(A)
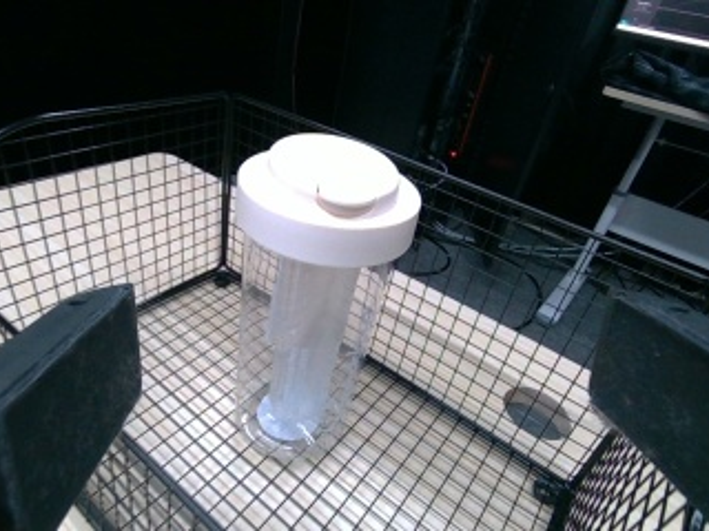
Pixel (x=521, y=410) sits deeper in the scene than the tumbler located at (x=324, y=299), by 155 mm.
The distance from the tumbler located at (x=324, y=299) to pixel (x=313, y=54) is 1455 mm.
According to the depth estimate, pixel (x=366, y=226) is 191 mm from the camera.
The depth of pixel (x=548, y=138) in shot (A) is 1473 mm.
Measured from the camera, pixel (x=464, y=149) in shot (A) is 1803 mm away.
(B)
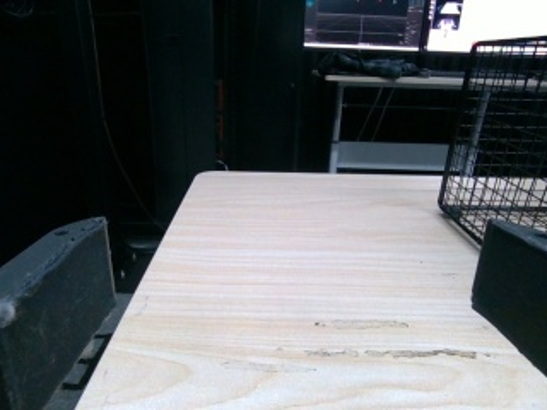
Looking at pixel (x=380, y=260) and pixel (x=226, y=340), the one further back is pixel (x=380, y=260).
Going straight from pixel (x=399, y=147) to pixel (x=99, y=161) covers 1540 mm.
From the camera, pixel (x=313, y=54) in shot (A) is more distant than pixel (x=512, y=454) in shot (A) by 1167 mm.
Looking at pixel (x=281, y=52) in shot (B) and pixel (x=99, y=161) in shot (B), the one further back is pixel (x=281, y=52) in shot (B).
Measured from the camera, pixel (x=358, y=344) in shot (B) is 215 mm away.
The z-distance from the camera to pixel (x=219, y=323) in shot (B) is 225 mm.
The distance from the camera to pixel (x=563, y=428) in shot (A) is 360 mm.
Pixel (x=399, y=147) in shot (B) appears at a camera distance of 2085 mm.
